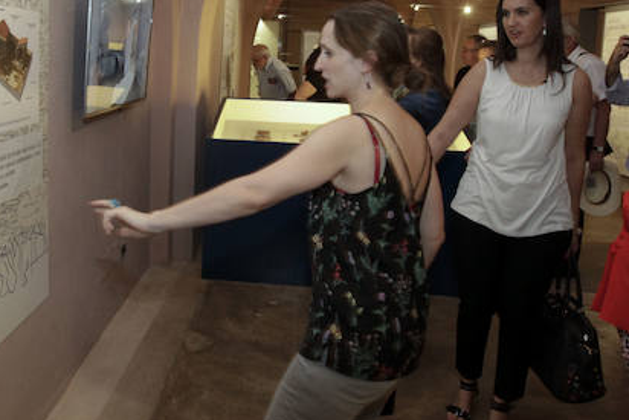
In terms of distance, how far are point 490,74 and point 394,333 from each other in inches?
58.5

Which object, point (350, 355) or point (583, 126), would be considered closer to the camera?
point (350, 355)

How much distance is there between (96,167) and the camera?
3152 millimetres

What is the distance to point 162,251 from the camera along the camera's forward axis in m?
4.87

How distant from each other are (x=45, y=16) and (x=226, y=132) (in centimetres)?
260

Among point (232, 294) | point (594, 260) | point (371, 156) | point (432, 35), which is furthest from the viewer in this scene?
point (594, 260)

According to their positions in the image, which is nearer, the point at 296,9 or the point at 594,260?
the point at 594,260

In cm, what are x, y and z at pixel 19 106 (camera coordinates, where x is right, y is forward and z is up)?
(-106, 206, 37)

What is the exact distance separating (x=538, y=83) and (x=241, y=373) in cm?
207

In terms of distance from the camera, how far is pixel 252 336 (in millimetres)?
3849

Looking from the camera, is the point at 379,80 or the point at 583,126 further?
the point at 583,126

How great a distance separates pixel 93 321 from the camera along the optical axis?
332 cm

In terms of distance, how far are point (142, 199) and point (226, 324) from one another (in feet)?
3.88

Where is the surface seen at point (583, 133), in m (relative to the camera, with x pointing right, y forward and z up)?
(1.07, 2.66, 0.32)

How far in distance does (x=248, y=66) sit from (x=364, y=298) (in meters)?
11.4

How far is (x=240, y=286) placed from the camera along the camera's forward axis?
461 cm

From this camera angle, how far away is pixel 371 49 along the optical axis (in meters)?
1.47

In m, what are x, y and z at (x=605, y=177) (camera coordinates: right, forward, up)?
(2.01, 4.70, 0.26)

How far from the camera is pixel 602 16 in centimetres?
935

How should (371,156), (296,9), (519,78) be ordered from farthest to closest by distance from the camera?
(296,9), (519,78), (371,156)

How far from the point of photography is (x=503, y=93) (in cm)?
258

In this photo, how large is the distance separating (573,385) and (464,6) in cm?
1484

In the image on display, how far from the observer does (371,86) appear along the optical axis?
4.98 ft
